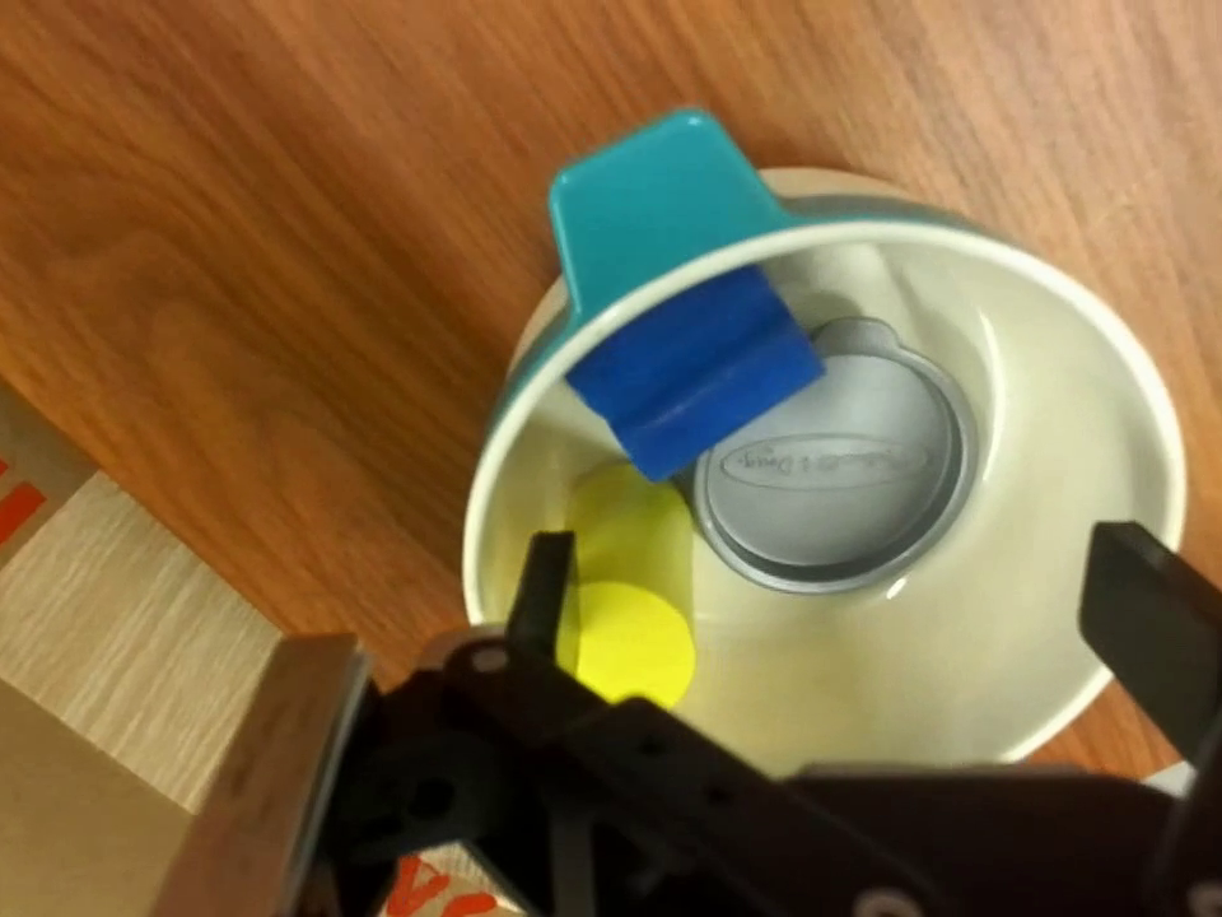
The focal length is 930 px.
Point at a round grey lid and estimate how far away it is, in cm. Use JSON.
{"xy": [834, 485], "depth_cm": 20.4}
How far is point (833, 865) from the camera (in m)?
0.073
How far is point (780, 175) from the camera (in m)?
0.186
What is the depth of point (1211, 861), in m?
0.073
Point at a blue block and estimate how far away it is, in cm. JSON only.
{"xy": [709, 358], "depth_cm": 15.9}
